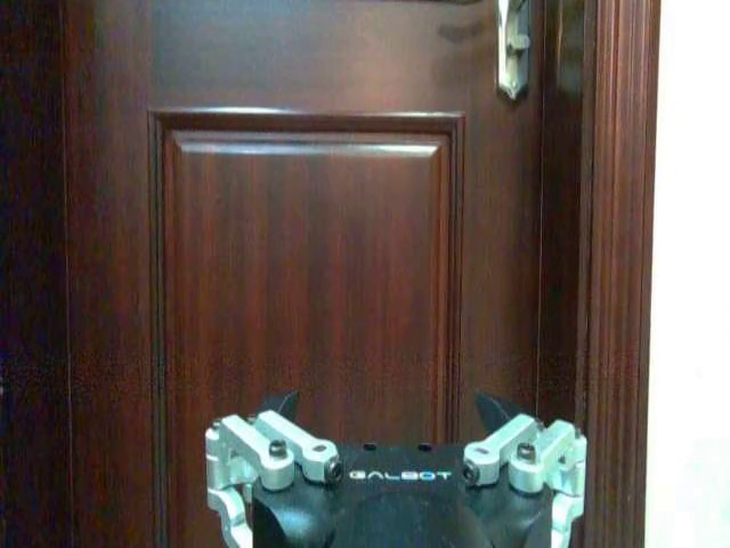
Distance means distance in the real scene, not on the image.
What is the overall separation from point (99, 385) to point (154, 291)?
0.127m

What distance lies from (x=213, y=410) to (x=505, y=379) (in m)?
0.435

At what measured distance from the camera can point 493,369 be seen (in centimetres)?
55.4

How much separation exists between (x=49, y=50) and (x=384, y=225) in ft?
1.570

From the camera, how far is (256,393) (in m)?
0.547

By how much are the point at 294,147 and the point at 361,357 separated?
24.9 cm

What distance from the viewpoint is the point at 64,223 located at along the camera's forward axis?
1.671 feet

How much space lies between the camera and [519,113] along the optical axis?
0.542m

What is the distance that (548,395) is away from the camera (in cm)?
52.1

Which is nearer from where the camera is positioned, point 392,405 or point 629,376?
point 629,376

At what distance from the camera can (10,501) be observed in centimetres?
44.4

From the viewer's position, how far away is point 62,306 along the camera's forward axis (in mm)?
507

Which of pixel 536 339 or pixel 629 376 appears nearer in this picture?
pixel 629 376

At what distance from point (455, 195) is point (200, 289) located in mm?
387

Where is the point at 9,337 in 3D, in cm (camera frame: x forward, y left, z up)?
(43.9, 42.9, -5.3)

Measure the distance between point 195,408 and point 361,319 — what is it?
262 millimetres

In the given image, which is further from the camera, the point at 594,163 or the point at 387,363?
the point at 387,363

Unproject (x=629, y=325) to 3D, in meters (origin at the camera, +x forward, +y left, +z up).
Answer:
(0.438, -0.308, -0.043)

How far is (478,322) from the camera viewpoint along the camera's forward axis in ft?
1.809

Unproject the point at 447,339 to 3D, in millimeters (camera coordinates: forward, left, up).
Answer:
(552, -116, -69)

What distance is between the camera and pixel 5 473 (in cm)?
43.6
